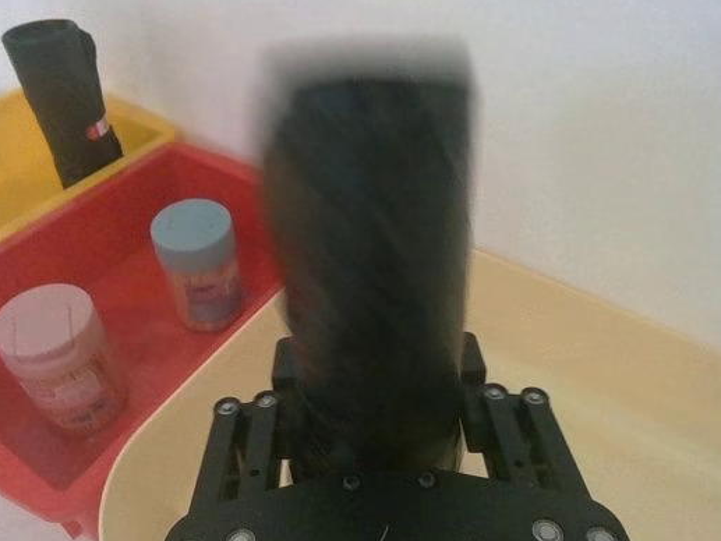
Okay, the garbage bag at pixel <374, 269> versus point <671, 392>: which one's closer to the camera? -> The garbage bag at pixel <374, 269>
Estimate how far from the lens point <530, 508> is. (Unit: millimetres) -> 112 millimetres
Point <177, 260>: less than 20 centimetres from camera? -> No
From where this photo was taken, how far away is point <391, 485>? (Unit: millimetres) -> 118 millimetres
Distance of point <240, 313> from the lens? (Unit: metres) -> 0.386 metres
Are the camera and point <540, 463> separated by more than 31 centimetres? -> No
